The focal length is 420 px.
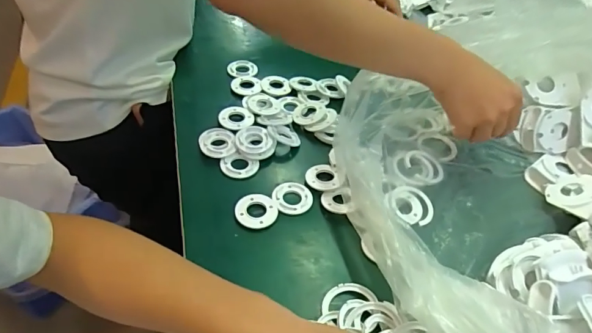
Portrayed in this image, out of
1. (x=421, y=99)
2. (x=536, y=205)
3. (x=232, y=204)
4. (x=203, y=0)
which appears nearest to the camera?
(x=232, y=204)

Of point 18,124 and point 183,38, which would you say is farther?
point 18,124

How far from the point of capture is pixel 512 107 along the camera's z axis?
17.23 inches

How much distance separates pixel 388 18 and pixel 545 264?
0.897 feet

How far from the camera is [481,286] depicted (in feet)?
1.184

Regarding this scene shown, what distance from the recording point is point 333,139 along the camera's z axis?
53.0cm

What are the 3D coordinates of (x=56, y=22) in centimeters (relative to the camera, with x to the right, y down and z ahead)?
(-30.4, -18.2, 52.8)

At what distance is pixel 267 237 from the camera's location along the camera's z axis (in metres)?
0.429

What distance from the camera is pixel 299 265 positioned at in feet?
1.347

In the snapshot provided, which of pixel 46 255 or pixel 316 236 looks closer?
pixel 46 255

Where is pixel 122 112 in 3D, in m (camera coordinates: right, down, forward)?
(-0.241, -0.075, 0.578)

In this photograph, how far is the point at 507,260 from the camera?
16.05 inches

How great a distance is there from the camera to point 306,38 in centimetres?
41.9

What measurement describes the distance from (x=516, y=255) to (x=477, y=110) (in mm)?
150

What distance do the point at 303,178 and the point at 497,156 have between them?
26.9 cm

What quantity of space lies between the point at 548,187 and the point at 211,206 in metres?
0.395

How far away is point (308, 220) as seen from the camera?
45.1 cm

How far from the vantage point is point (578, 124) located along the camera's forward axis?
540mm

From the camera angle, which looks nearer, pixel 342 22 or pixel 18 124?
pixel 342 22

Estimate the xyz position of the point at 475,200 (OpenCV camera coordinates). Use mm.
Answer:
(211, 40, 494)

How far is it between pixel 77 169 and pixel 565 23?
27.67 inches

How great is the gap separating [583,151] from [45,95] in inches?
28.06

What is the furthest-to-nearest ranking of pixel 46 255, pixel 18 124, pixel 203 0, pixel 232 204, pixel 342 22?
pixel 18 124
pixel 203 0
pixel 232 204
pixel 342 22
pixel 46 255
